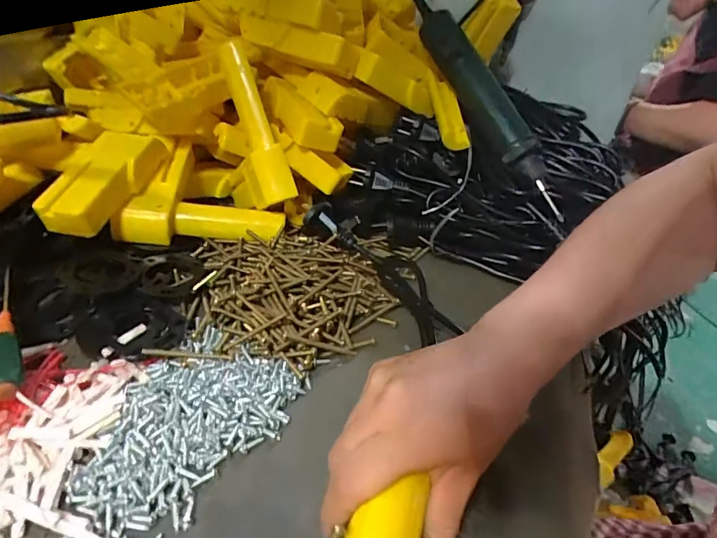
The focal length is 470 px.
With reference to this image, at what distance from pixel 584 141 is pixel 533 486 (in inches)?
15.67

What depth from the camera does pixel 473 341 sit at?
26.2 cm

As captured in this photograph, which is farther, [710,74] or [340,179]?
[710,74]

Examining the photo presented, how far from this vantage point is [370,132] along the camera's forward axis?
19.06 inches

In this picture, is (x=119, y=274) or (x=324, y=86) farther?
(x=324, y=86)

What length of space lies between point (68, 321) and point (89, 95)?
0.239 metres

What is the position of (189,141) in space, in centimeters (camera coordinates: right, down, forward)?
(-16.5, -12.5, 45.9)

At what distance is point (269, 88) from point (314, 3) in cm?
9.3

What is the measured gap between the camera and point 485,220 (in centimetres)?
45.6

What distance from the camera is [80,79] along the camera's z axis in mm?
493

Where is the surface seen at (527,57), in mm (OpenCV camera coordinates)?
(243, -303, 673)

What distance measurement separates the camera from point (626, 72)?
0.919m

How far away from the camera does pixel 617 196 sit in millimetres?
327

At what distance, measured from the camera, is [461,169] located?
1.631 ft

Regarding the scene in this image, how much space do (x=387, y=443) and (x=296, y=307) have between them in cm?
15.6

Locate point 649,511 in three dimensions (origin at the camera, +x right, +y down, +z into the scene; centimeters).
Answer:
(62.3, 52.0, 100.7)

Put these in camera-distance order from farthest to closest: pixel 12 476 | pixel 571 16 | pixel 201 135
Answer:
pixel 571 16 → pixel 201 135 → pixel 12 476

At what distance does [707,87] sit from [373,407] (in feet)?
2.738

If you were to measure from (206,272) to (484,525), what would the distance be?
0.906 ft

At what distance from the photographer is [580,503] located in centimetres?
28.6

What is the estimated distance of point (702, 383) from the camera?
6.014 feet

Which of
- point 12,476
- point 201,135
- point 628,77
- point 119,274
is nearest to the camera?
point 12,476

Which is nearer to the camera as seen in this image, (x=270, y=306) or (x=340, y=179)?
(x=270, y=306)
